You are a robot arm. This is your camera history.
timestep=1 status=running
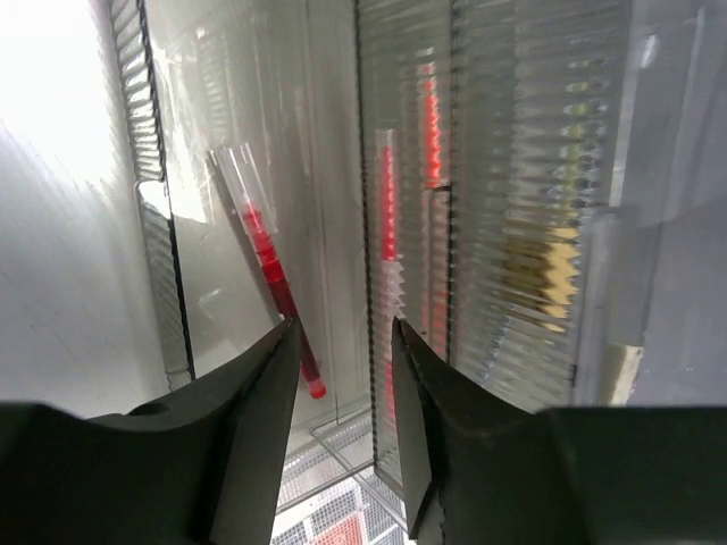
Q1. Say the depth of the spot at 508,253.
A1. 126 mm

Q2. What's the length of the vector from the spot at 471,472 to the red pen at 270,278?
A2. 183 mm

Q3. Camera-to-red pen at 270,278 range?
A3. 223 mm

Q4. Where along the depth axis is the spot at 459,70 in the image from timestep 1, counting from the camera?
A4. 128 mm

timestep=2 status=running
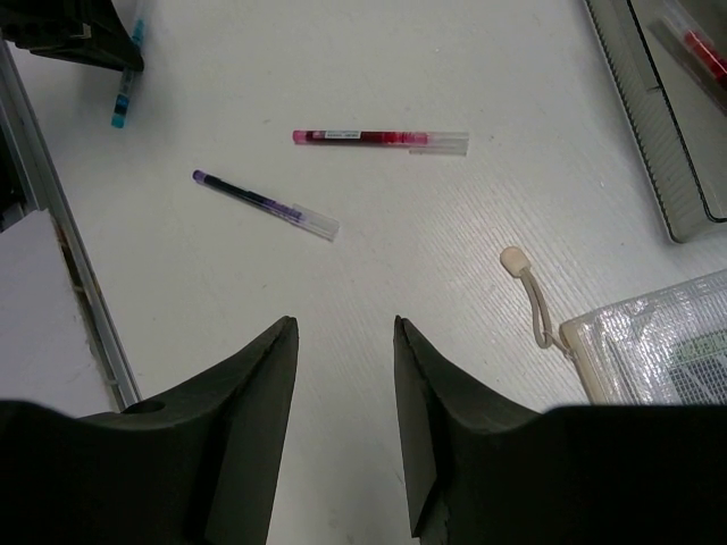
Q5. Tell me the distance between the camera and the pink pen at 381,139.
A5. 346 mm

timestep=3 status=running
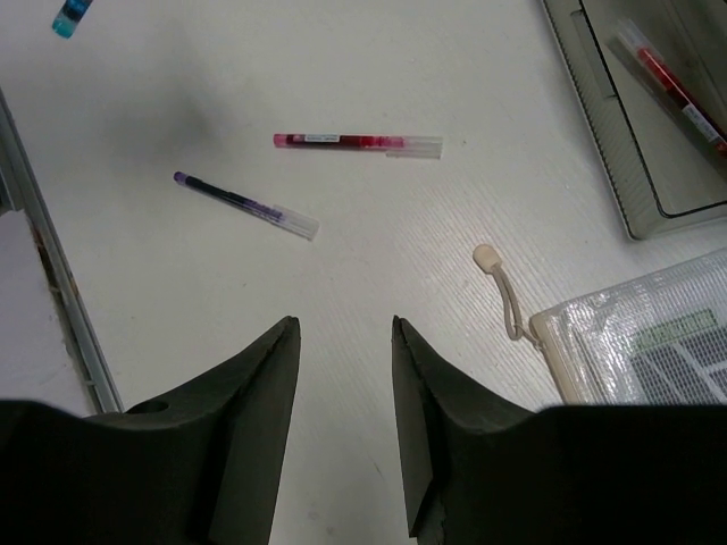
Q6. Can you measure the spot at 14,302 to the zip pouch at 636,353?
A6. 501 mm

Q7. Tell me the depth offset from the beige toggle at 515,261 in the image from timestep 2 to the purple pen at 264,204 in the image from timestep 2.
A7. 55 mm

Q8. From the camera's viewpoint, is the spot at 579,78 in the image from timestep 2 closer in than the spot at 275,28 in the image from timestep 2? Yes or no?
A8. Yes

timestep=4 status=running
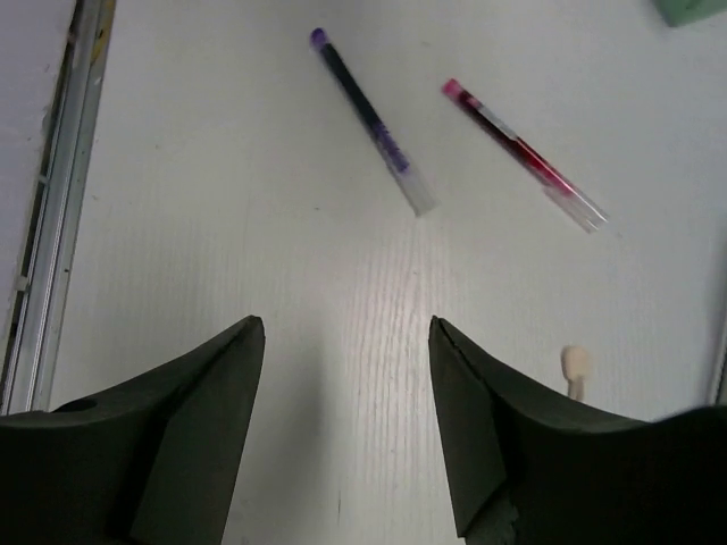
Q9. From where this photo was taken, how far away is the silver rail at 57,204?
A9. 251 mm

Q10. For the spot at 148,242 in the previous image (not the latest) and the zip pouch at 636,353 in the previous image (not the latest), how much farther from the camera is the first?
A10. 97 mm

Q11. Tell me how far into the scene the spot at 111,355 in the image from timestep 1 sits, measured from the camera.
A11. 195 mm

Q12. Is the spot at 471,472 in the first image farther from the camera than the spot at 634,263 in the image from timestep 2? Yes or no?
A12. No

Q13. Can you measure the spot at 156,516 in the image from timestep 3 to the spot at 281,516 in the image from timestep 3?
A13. 293 mm

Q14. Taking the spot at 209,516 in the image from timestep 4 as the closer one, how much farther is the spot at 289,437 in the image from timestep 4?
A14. 145 mm

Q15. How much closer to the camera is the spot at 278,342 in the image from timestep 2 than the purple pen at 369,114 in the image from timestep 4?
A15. 170 mm

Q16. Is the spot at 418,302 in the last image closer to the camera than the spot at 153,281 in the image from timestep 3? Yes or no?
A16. Yes

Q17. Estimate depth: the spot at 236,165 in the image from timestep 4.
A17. 272 mm

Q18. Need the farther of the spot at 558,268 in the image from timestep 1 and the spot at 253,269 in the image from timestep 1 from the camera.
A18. The spot at 253,269 in the image from timestep 1

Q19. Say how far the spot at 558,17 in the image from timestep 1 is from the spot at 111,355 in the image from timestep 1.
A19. 205 mm

